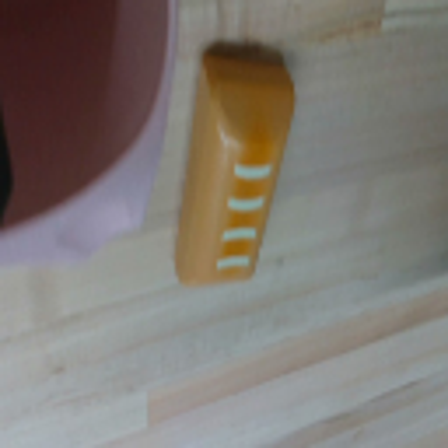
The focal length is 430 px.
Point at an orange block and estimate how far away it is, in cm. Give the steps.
Pixel: (229, 166)
Edge pixels: (191, 158), (277, 171)
Size in pixels = √((277 - 191)² + (171 - 158)²) = 87 px
True size ≈ 4.3 cm
Distance from the camera = focal length · true size / size in pixels = 430 · 4.3 / 87 = 21.3 cm
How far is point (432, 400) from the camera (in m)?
0.49
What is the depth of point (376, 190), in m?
0.29
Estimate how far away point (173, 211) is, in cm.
24.3
